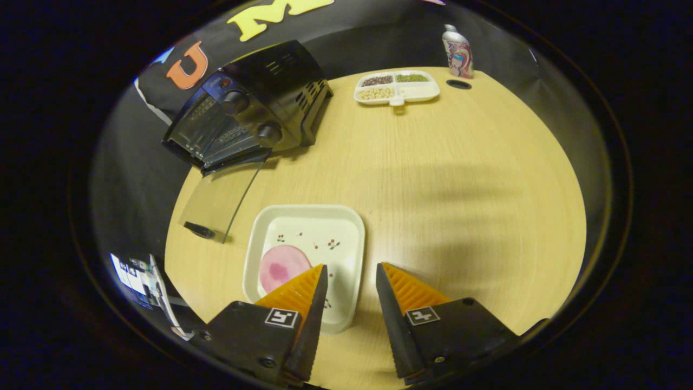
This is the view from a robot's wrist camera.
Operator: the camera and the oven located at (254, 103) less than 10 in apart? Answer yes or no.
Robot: Yes
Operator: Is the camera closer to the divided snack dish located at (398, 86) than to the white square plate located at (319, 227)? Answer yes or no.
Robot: No
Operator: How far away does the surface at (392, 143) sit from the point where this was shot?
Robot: 7.8 in
